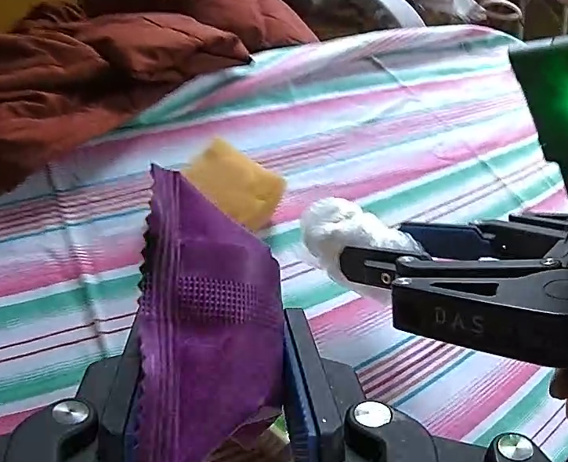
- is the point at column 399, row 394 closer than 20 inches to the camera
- yes
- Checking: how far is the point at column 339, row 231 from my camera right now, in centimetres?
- It's about 25.1 centimetres away.
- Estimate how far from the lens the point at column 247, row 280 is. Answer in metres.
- I'd estimate 0.102 metres.
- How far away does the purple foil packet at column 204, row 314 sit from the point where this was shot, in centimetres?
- 9.5 centimetres, roughly.
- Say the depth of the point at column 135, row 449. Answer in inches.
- Roughly 3.0 inches from the viewpoint.
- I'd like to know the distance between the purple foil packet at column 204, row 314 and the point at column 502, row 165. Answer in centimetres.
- About 42.0 centimetres apart.
